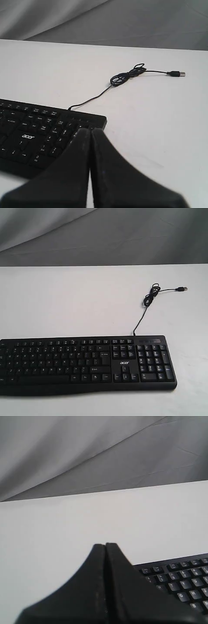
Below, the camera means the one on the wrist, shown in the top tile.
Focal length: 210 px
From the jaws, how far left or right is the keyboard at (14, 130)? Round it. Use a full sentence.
The TCP must translate sideways to align with the keyboard at (14, 130), by 12 cm left.
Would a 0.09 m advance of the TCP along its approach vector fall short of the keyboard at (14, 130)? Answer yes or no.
yes
